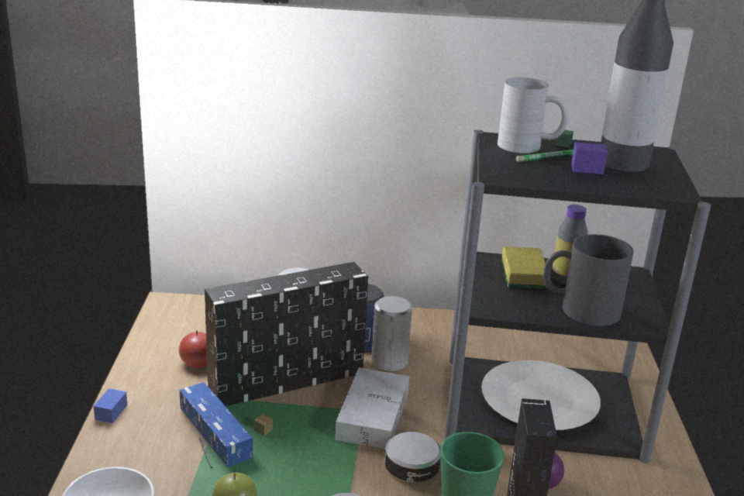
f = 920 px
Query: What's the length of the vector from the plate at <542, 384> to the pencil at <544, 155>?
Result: approximately 44 cm
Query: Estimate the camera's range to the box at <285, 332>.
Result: approximately 151 cm
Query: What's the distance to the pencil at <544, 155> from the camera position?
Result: approximately 138 cm
